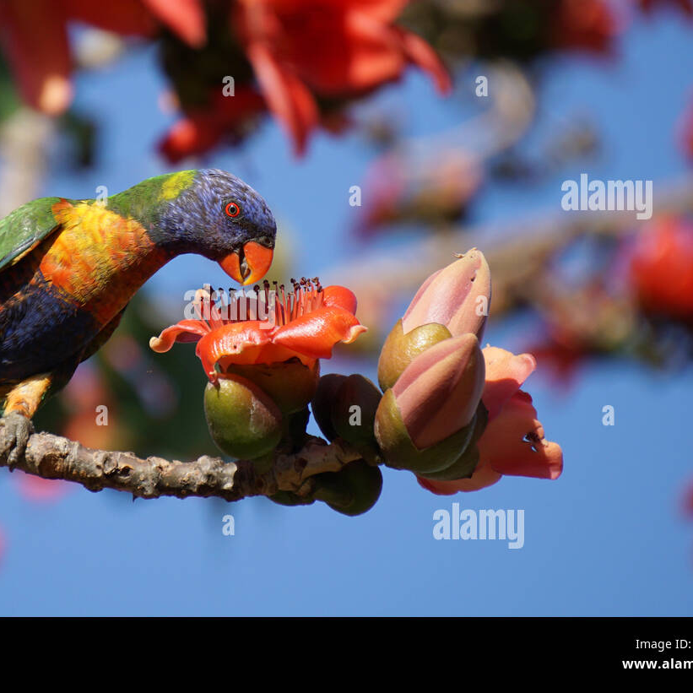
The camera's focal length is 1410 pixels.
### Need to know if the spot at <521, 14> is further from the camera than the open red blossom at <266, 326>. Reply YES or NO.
YES.

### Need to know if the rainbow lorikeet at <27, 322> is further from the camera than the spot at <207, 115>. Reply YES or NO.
NO.

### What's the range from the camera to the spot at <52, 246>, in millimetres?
633mm.

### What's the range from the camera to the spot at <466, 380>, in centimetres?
47.3cm.

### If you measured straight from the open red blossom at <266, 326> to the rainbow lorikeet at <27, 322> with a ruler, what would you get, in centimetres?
17.7cm.

